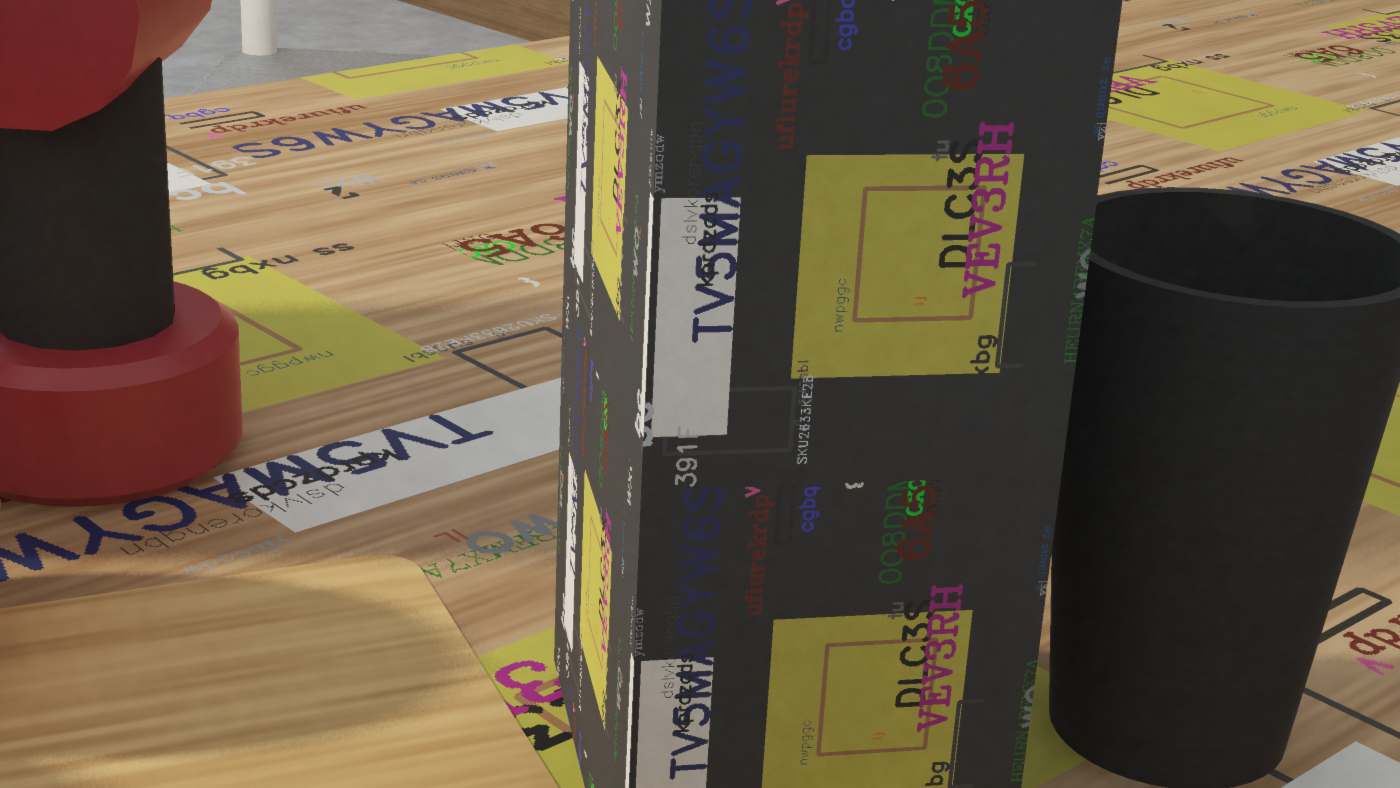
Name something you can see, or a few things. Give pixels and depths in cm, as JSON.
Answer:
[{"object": "cup", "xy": [1213, 473], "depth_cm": 36.8}]

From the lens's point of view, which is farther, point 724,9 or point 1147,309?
point 1147,309

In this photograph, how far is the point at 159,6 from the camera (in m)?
0.457

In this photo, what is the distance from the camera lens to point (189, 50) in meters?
3.545

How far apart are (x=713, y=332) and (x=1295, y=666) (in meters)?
0.153

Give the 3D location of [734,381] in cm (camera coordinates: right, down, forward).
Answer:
(0.5, -0.2, 31.1)

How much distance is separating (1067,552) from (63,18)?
23.8 cm

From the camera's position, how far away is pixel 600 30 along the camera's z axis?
13.51 inches

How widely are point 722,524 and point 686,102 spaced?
67 mm

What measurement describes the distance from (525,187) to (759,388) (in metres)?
0.432

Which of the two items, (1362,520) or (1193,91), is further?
(1193,91)

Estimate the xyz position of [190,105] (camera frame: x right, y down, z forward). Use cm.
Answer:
(-19.8, -11.2, 80.9)

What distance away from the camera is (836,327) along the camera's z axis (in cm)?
31.1

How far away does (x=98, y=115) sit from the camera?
46.6 cm

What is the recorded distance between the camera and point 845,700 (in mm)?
338

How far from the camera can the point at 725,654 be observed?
1.082 ft

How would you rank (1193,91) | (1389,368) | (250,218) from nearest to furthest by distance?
(1389,368) < (250,218) < (1193,91)

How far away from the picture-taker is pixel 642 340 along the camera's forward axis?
31.1 centimetres
